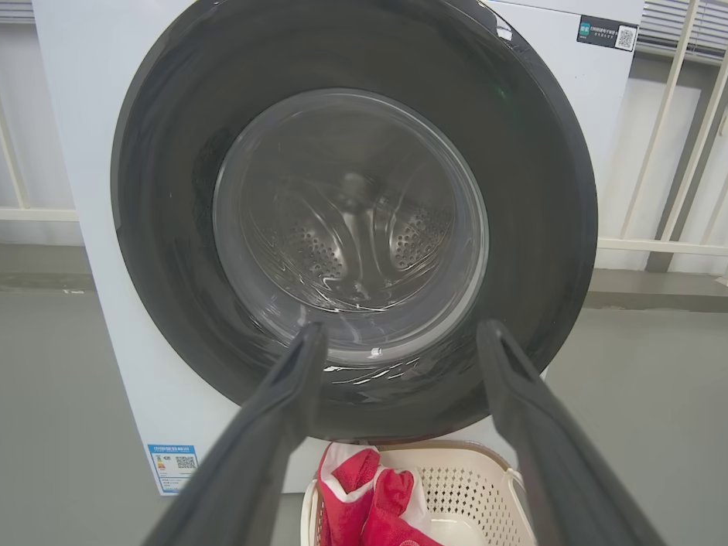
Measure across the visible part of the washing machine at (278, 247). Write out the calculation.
True span ≈ 54.0 cm
Edges: (86, 247), (594, 247)
Span in pixels = 594 - 86 = 508 px
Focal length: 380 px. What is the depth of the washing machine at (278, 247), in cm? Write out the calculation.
Depth = focal length · true span / span in pixels = 380 · 54.0 / 508 = 40.4 cm
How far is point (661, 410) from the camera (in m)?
0.862
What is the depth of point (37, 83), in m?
0.999
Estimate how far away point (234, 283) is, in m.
0.452
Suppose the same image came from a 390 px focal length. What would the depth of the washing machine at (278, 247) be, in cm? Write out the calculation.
Depth = focal length · true span / span in pixels = 390 · 54.0 / 508 = 41.5 cm
